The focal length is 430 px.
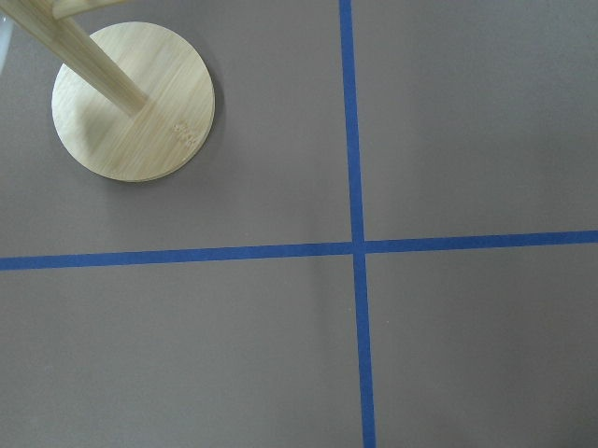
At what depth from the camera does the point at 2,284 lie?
1.141 feet

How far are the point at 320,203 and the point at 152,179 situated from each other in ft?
0.451

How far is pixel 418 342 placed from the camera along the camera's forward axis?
1.136 feet

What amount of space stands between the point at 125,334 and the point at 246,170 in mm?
163

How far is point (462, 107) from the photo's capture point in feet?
1.165

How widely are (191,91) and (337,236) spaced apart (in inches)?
6.44

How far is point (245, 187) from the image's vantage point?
35.2 centimetres

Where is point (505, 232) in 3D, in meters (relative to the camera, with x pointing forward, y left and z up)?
(0.351, -0.166, -0.005)

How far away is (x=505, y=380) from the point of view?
1.132 ft

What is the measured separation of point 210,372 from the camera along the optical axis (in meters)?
0.345

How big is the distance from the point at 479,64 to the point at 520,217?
129mm

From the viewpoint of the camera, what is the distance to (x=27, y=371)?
34.4 centimetres

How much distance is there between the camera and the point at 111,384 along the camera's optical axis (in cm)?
34.4

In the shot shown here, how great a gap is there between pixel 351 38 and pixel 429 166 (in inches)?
4.85

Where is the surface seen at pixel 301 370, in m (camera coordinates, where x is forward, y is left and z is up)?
(0.345, -0.001, -0.114)

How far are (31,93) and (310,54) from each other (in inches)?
9.11

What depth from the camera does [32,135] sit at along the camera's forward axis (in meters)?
0.354

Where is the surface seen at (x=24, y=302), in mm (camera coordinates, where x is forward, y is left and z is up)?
(347, 220, -61)
